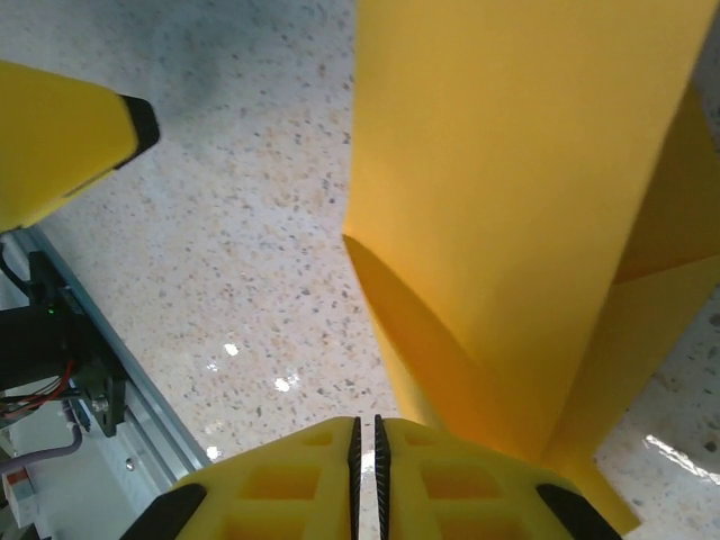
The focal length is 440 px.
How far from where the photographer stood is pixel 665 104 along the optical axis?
8.1cm

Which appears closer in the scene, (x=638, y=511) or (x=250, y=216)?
(x=638, y=511)

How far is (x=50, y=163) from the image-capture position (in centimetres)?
8.9

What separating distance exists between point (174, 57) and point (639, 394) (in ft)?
0.739

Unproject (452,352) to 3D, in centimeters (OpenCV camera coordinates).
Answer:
(2.5, 2.2, 12.3)

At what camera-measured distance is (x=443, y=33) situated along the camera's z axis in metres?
0.110

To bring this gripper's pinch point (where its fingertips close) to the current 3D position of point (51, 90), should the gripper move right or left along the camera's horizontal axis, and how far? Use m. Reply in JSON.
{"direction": "left", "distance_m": 0.065}

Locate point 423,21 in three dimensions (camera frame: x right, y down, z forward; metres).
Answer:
(0.016, -0.066, 0.114)

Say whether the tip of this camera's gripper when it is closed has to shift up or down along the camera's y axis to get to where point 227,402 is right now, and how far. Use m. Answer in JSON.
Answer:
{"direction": "down", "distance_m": 0.030}

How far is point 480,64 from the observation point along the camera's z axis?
104mm

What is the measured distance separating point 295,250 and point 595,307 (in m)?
0.107

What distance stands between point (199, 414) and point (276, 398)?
0.079m

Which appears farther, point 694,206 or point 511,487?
point 694,206

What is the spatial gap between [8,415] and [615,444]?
1.336ft

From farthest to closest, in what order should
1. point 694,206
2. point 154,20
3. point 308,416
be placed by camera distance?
point 154,20 → point 308,416 → point 694,206

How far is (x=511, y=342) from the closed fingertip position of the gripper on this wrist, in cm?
4.5

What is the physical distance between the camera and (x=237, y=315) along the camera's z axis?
0.668ft

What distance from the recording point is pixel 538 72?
0.095m

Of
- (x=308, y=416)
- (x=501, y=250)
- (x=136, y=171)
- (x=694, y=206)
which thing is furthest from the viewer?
(x=136, y=171)

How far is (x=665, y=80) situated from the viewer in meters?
0.081

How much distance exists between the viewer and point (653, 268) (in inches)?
3.57

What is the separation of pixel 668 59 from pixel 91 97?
117 millimetres

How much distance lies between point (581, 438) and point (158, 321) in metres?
0.237

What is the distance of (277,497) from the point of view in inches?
2.77

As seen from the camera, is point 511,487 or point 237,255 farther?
point 237,255

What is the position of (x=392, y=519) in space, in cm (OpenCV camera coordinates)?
(0.4, 3.5, 6.2)

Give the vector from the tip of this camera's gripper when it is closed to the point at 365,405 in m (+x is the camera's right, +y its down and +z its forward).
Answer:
(0.000, 0.012, 0.064)
